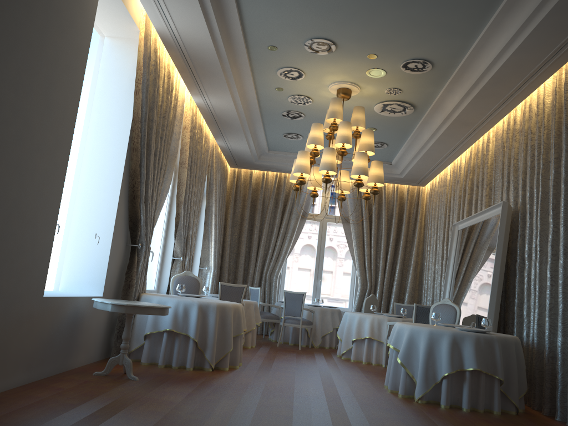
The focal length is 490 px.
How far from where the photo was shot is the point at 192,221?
9.03 m

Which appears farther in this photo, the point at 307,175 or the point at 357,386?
the point at 307,175

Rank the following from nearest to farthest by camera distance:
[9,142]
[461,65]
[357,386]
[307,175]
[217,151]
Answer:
[9,142] < [357,386] < [461,65] < [307,175] < [217,151]

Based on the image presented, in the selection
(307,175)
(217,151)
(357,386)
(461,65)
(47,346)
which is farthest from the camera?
(217,151)

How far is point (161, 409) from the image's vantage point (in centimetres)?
401

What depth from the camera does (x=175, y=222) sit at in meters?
8.65

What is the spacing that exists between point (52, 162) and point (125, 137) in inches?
71.3

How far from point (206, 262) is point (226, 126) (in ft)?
10.9

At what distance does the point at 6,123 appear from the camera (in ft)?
12.1

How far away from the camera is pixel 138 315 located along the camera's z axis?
6.20m

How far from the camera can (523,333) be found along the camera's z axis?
639 centimetres

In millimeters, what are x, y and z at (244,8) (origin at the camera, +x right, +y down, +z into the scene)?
(-473, -2439, 5871)

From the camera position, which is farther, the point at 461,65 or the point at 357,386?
the point at 461,65

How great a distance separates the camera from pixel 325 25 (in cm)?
603

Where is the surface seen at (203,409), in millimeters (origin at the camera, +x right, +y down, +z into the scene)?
(-676, 1657, 4146)

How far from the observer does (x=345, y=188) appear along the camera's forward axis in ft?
26.1

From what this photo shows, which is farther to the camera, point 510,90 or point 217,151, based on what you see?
point 217,151

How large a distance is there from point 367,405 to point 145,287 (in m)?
3.43

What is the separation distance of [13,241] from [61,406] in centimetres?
135

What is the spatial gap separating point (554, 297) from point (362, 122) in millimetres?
3567

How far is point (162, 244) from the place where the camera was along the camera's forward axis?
342 inches

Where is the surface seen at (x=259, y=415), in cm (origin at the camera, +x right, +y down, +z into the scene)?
(-20, 171, 417)

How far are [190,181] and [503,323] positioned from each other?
5.56 metres
